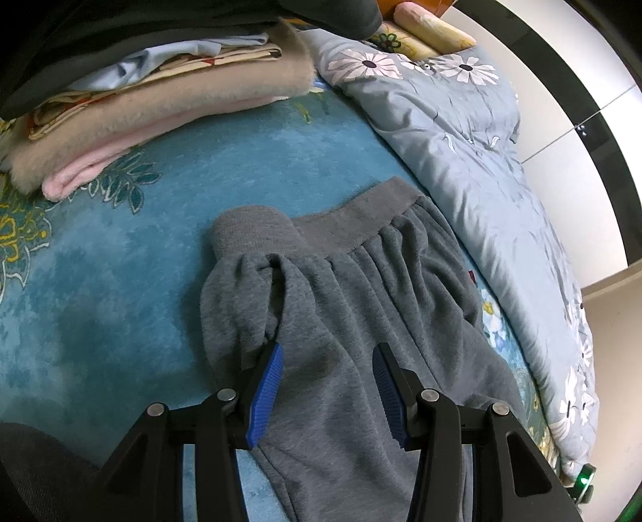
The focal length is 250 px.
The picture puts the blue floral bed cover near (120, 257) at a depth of 0.14m.
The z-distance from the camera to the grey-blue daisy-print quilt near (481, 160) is 0.44m.
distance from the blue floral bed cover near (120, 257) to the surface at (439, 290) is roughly 0.28m
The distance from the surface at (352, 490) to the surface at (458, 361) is 0.15m.
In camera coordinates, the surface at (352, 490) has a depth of 0.15m.
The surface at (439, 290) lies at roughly 0.23m from the camera.
